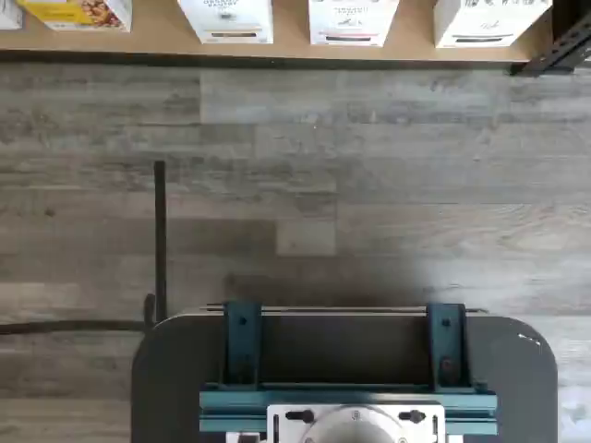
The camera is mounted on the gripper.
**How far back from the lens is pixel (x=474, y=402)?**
58.5 cm

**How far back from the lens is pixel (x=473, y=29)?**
82.8 cm

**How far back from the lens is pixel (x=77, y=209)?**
100.0 cm

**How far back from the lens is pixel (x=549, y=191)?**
98.4 cm

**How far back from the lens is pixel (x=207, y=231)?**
99.4 cm

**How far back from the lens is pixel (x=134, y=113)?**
100.0 cm

